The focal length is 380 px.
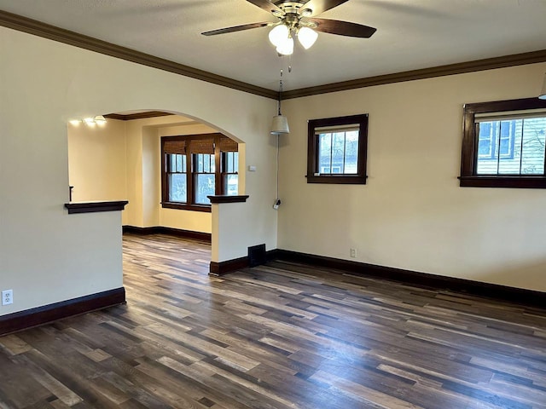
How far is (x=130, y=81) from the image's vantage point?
3.94 metres

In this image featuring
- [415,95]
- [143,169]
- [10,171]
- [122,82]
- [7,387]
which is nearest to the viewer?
[7,387]

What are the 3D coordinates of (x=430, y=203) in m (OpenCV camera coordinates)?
(1.90, -0.02, 4.63)

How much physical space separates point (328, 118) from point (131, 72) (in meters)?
2.66

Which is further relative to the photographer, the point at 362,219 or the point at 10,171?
the point at 362,219

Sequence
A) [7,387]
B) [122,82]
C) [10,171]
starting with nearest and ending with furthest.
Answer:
[7,387], [10,171], [122,82]

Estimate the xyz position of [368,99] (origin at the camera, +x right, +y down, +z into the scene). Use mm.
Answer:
(1254, -1389, 5055)

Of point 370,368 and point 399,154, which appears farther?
point 399,154

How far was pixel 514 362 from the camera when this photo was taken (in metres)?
2.78

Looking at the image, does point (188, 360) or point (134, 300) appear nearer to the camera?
point (188, 360)

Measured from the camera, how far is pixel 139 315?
360 centimetres

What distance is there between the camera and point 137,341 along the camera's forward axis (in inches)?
120

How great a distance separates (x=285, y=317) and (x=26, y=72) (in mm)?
3092

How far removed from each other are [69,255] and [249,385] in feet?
7.04

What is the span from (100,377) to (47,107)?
228 centimetres

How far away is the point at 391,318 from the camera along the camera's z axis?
3621mm

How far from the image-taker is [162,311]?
3719 millimetres

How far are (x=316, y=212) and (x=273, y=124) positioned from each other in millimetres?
1453

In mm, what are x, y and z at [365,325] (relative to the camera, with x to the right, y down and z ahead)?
(828, 1088, 3432)

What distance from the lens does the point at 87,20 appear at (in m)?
3.18

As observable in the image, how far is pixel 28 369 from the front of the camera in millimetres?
2609

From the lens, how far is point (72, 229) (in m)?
3.54

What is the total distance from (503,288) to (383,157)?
80.1 inches
